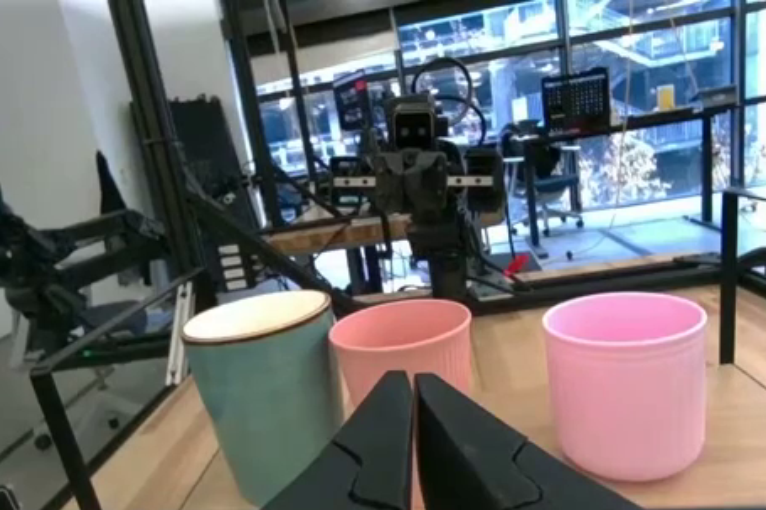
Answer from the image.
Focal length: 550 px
> What is the maximum extent of the pink cup near (615, 327)?
A. 4 in
B. 13 in
C. 7 in
D. 21 in
A.
